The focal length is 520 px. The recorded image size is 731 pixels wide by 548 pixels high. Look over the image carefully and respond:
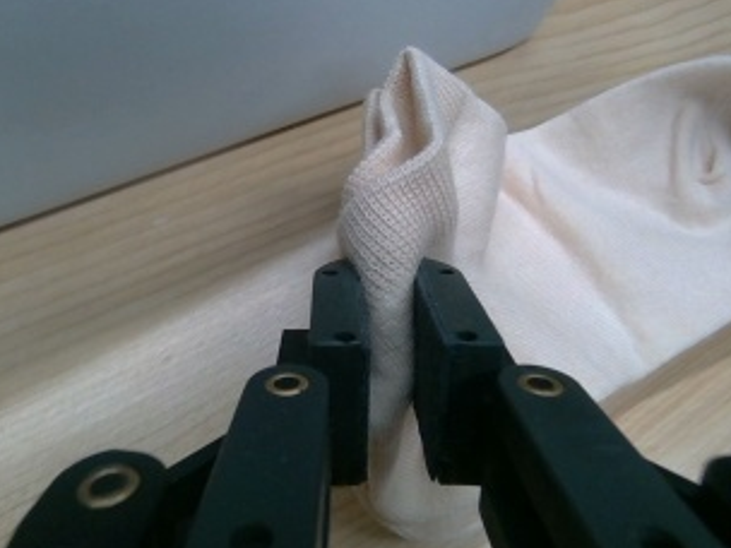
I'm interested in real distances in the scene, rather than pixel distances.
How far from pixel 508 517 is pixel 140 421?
0.278ft

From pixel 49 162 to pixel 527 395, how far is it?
0.386 feet

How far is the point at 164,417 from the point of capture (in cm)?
11.8

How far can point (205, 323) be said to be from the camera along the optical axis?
0.131 metres

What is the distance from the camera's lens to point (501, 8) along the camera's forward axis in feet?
0.591

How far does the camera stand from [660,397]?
0.145 metres

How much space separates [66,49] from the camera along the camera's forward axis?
99mm

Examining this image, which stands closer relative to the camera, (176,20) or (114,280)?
(176,20)

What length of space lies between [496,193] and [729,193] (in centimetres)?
8.9

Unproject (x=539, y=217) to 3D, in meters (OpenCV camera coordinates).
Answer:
(0.049, -0.016, 0.152)

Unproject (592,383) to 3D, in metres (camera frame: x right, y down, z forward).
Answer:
(0.051, 0.025, 0.122)

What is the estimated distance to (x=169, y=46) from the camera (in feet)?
0.370

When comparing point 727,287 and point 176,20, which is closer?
point 176,20

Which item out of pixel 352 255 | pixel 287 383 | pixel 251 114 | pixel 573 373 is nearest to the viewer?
pixel 287 383

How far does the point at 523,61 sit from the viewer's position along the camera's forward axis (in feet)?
0.700

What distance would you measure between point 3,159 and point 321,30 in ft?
0.274

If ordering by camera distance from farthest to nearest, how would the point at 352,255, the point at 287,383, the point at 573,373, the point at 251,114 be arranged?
the point at 251,114
the point at 573,373
the point at 352,255
the point at 287,383

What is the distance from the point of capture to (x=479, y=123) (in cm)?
12.4

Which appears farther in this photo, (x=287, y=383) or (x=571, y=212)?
(x=571, y=212)

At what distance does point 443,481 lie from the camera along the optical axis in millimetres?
80

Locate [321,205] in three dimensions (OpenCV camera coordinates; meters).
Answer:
(-0.014, -0.021, 0.157)

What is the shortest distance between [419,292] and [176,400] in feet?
0.218

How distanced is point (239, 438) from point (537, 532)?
0.038 metres
